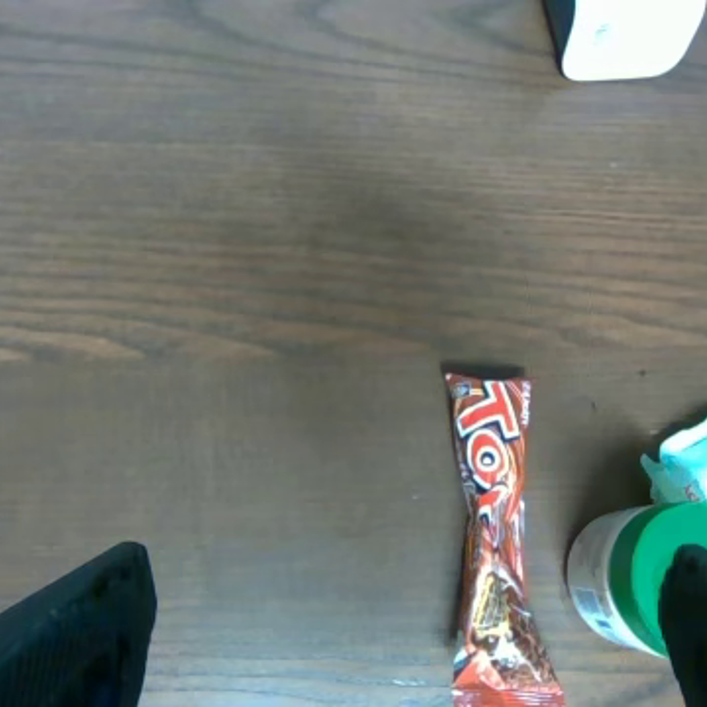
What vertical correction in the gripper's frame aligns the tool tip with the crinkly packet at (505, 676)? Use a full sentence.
The TCP, moving up or down in the end effector's frame to center on the crinkly packet at (505, 676), needs to go 189 millimetres down.

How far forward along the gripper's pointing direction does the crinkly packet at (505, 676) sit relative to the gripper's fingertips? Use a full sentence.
For the fingertips to be even with the crinkly packet at (505, 676), the arm must advance 126 millimetres.

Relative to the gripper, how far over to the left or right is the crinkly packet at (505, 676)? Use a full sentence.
The sideways correction needed to align the end effector with the crinkly packet at (505, 676) is 47 millimetres right.

